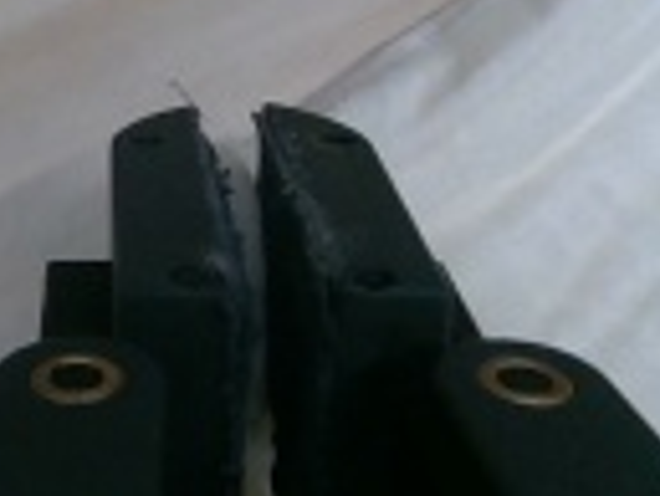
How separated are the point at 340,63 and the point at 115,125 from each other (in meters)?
0.03

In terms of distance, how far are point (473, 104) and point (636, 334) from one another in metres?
0.03

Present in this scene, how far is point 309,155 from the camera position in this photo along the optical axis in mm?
96

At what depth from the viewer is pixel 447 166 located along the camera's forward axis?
5.19 inches

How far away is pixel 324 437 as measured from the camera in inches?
3.19

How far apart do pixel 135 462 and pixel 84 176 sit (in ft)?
0.20

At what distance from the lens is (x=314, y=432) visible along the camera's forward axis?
0.270 feet

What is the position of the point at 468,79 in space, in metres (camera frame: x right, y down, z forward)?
(0.016, -0.021, 0.137)

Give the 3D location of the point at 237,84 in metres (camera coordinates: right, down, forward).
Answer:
(-0.011, -0.019, 0.130)

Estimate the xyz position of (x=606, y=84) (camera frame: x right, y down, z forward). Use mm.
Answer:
(33, -20, 141)

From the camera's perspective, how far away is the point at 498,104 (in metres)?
0.14

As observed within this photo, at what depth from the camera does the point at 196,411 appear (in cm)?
8.0

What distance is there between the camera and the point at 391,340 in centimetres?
7.9

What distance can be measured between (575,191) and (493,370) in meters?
0.06

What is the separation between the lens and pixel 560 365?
0.08m

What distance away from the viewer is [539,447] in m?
0.07

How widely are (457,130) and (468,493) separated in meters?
0.07

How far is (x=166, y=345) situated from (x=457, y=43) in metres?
0.07
